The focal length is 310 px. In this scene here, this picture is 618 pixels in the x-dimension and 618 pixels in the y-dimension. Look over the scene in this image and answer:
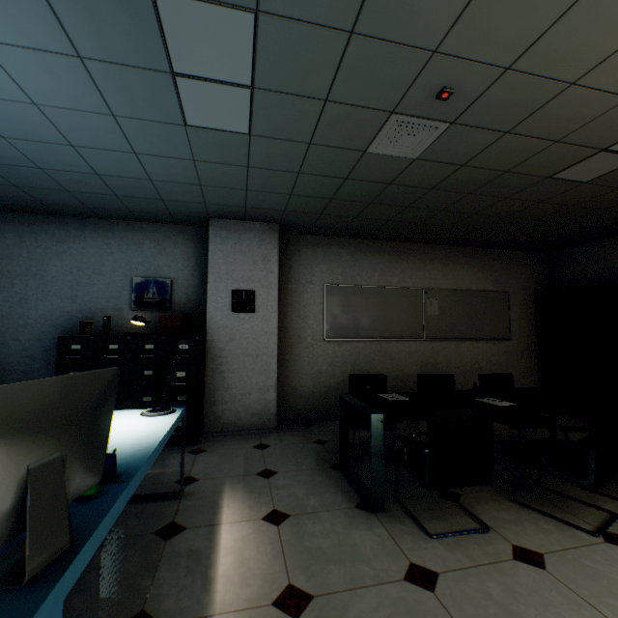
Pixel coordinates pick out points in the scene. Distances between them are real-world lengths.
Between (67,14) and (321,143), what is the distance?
170cm

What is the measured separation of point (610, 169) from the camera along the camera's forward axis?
302cm

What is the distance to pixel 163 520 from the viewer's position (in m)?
2.29

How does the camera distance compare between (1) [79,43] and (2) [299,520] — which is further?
(2) [299,520]

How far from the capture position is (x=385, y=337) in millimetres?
5227

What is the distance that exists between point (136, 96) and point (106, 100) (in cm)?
24

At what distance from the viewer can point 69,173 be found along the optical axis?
124 inches

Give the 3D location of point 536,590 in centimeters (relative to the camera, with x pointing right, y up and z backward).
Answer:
(124, -154, -169)

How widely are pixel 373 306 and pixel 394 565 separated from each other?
12.3 ft

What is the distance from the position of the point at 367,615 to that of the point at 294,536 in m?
0.71

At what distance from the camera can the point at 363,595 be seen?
1.65 meters

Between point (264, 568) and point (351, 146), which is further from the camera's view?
point (351, 146)

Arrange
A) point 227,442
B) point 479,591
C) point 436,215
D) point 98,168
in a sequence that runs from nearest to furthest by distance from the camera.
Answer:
point 479,591, point 98,168, point 227,442, point 436,215

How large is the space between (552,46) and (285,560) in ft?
11.1

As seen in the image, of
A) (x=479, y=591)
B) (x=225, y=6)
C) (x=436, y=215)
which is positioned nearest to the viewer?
(x=225, y=6)

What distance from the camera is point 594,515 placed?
2396 mm

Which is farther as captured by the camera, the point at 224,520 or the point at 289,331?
the point at 289,331

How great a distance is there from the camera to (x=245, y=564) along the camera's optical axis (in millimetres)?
1868

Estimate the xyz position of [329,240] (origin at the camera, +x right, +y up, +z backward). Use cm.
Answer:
(35, 114, -516)

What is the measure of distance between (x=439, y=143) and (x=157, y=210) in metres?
3.46

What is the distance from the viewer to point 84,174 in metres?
3.16

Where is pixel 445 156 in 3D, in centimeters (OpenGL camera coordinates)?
(125, 139, -282)

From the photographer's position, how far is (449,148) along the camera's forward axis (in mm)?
2686
